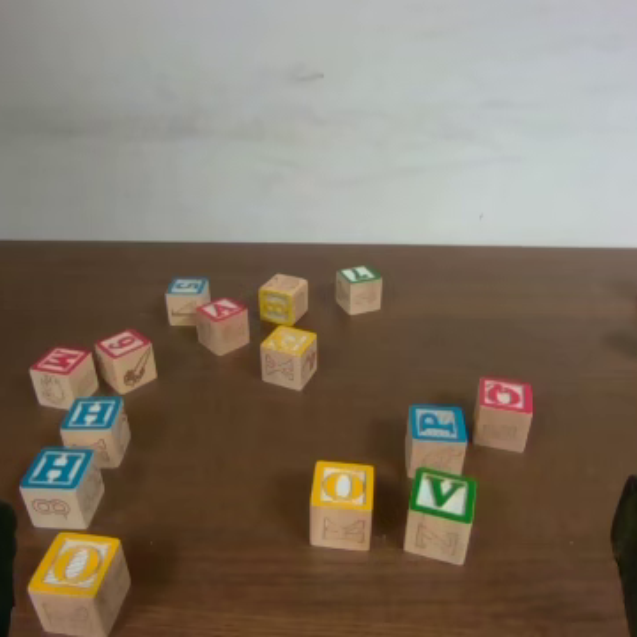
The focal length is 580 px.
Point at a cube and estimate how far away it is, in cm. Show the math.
Location: (344, 480)
Opposite edges: (338, 547), (344, 464)
Size in pixels = sqrt((344 - 338)^2 + (547 - 464)^2) = 83 px
Real size: about 4.0 cm
Distance = focal length * real size / size in pixels = 580 * 4.0 / 83 = 28.0 cm
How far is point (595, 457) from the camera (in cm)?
34.1
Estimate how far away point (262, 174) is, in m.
0.593
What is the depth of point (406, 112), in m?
0.551
